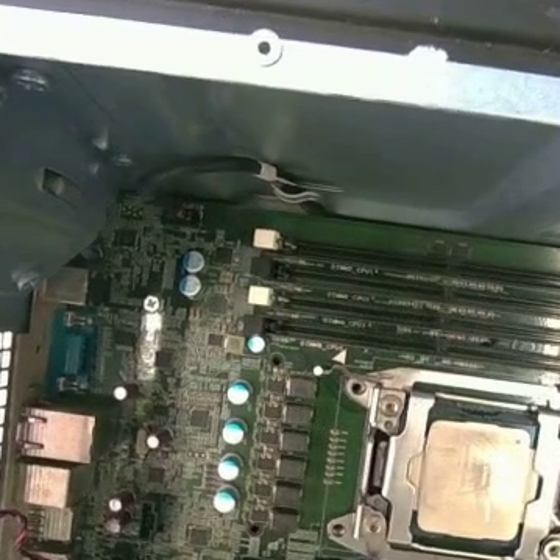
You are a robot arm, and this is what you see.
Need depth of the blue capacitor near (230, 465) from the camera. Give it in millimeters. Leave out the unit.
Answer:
230
